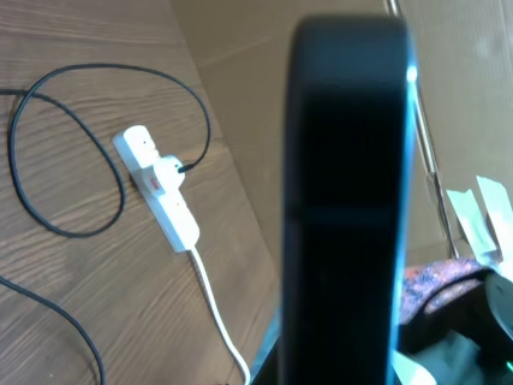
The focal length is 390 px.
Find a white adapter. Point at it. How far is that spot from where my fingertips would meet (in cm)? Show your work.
Where the fingertips would meet: pixel (307, 354), depth ~ 9.5 cm
White adapter: pixel (154, 169), depth ~ 55.8 cm
Ahead = object depth - fingertip depth = 55.8 - 9.5 = 46.3 cm
Right of the fingertips ~ -22.3 cm
Down from the fingertips ~ -10.1 cm
Total distance = sqrt(ahead**2 + right**2 + down**2) = sqrt(46.3**2 + (-22.3)**2 + (-10.1)**2) = 52.4 cm
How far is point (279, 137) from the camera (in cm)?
90.4
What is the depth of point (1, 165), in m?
0.397
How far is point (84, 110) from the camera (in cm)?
52.4
